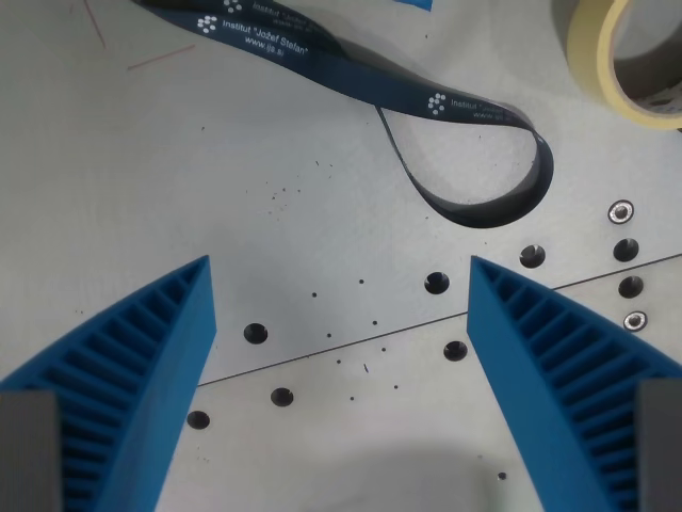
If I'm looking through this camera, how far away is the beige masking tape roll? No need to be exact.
36 cm.
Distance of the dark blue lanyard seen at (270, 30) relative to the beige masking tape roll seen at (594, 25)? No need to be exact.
19 cm.
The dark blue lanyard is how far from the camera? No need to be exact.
39 cm.
